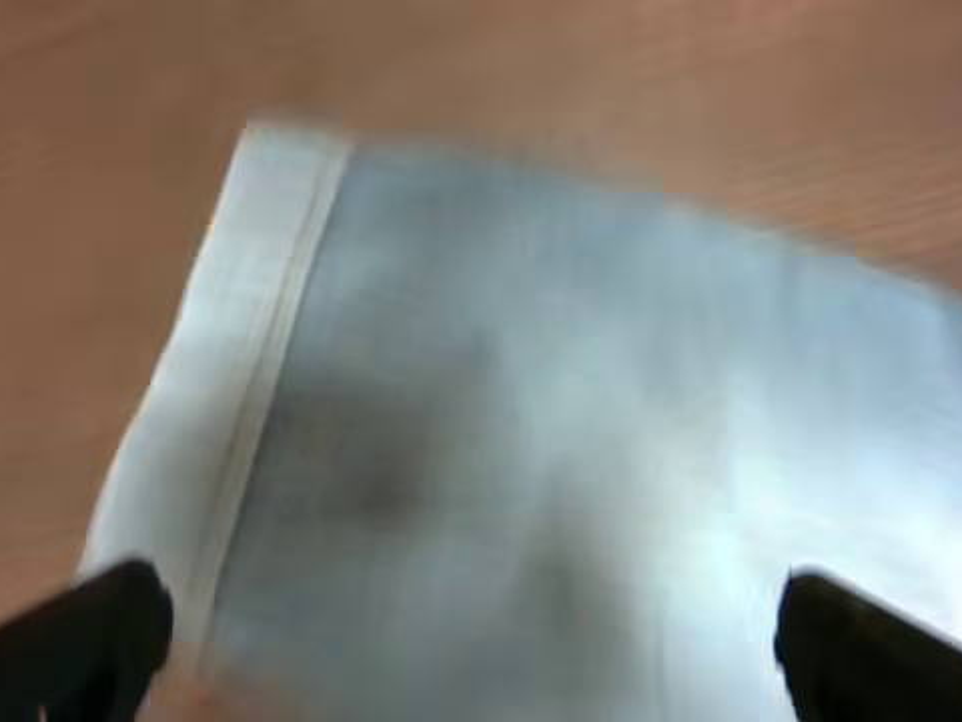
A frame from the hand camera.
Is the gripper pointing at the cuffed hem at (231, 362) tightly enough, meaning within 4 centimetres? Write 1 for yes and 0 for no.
0
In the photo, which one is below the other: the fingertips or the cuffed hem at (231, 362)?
The fingertips.
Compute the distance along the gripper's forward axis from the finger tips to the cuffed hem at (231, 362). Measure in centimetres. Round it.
13 centimetres.
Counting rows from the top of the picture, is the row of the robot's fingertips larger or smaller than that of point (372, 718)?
Smaller.
